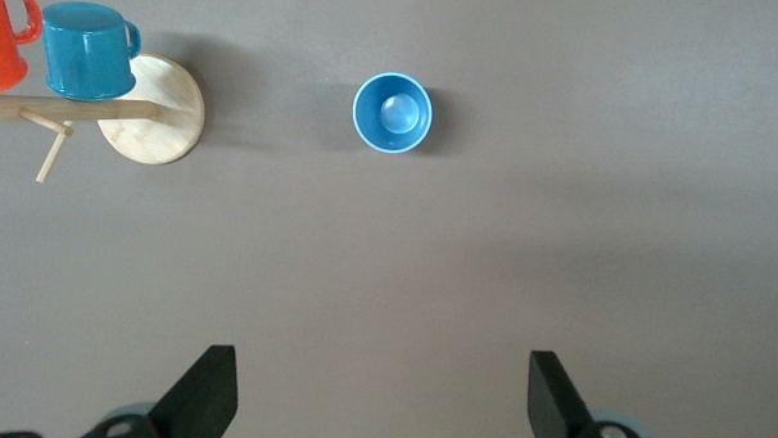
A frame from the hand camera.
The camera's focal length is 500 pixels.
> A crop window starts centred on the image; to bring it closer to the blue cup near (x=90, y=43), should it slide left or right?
left
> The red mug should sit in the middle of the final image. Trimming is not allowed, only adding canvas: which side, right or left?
left
